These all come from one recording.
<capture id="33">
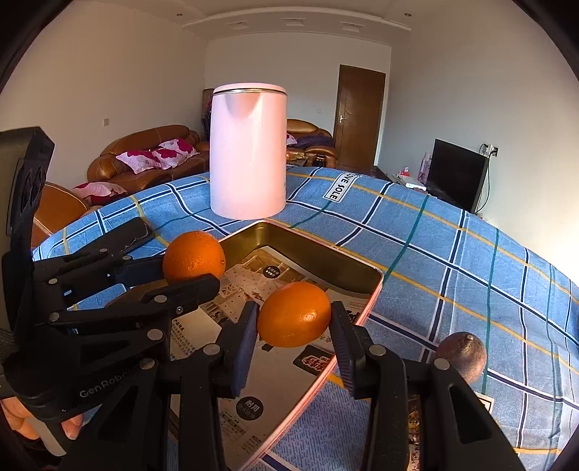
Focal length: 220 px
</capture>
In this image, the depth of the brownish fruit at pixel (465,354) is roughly 117 mm.
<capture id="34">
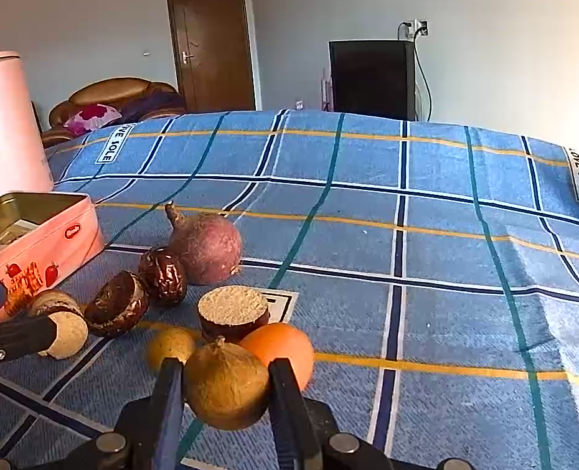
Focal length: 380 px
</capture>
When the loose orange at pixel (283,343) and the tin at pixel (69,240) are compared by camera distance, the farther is the tin.
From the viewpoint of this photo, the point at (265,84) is 4141 mm away.
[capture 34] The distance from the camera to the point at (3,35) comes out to 2997 mm.
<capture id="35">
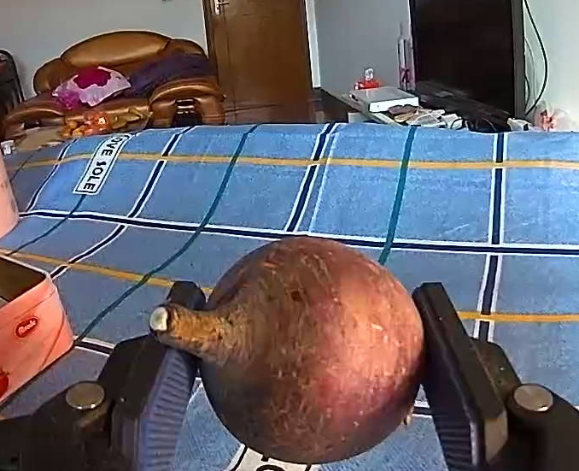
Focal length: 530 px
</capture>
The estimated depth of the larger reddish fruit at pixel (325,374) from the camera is 90 mm.
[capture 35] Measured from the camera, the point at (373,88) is 2465 mm away.
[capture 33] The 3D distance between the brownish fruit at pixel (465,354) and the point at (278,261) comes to 217 mm.
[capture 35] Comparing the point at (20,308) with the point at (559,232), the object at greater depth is the point at (559,232).
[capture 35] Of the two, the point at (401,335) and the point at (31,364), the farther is the point at (31,364).
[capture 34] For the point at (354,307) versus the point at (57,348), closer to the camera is the point at (57,348).
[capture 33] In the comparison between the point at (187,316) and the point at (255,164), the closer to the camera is the point at (187,316).
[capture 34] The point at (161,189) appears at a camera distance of 415 mm.
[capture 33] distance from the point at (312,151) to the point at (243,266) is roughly 3182 mm
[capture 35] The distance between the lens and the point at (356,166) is 437 mm.
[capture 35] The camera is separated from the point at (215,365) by 96 mm.
